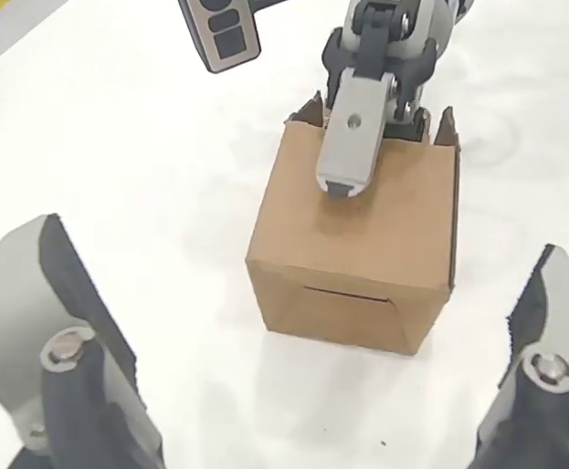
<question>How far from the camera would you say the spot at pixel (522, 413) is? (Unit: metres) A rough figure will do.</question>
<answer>Seen from the camera, the spot at pixel (522, 413) lies at a depth of 0.07 metres.</answer>
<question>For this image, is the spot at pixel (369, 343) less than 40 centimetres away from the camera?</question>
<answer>yes</answer>
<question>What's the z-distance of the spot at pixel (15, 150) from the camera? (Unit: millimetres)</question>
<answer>The z-distance from the camera to the spot at pixel (15, 150) is 348 millimetres.</answer>
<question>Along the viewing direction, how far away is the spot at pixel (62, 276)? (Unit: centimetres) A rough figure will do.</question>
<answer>Measured from the camera, the spot at pixel (62, 276) is 9 centimetres away.</answer>
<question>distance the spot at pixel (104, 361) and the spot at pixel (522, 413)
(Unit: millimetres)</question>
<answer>Going straight from the spot at pixel (104, 361) to the spot at pixel (522, 413) covers 78 millimetres.</answer>
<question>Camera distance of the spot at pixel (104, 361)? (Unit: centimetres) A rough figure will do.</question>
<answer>Relative to the camera, the spot at pixel (104, 361) sits at a depth of 9 centimetres.</answer>
